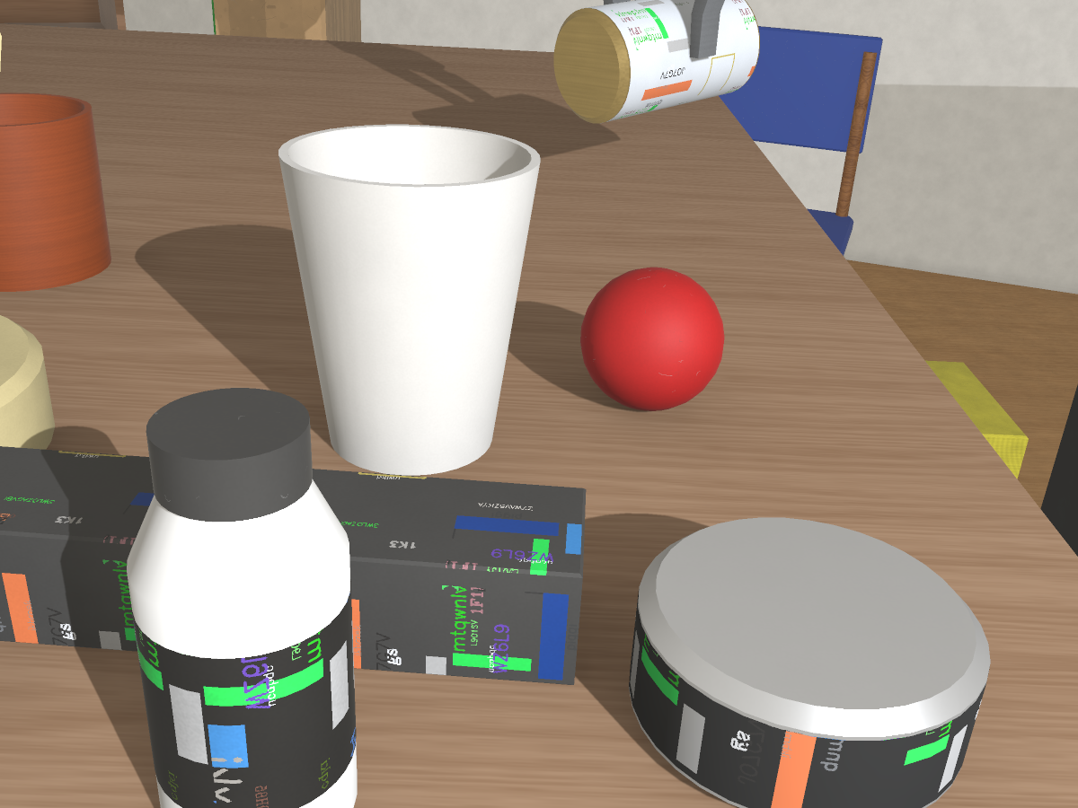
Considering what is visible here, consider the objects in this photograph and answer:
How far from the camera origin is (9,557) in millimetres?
279

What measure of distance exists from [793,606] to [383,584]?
0.102m

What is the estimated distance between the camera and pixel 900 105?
343.0 centimetres

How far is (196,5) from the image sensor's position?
412.1 centimetres

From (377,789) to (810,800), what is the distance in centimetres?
9.8

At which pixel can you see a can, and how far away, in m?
(805,667), 0.244 m

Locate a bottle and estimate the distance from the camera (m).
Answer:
(243, 610), 0.201 m

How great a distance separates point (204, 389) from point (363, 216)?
5.60 inches

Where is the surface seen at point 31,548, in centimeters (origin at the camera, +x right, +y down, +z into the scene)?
(-12.9, 3.7, 27.7)

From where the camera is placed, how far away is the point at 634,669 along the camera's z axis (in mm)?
272

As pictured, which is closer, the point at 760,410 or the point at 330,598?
the point at 330,598

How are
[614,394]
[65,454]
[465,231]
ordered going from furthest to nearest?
[614,394], [465,231], [65,454]

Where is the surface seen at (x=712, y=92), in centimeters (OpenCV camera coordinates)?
(11.0, -19.7, 68.4)

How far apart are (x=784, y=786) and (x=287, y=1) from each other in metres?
1.828

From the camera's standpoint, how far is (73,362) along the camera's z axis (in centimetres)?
45.1

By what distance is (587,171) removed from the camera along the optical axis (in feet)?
2.562

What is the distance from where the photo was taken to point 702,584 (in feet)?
0.890

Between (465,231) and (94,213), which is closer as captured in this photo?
(465,231)

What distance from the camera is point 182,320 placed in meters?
0.498
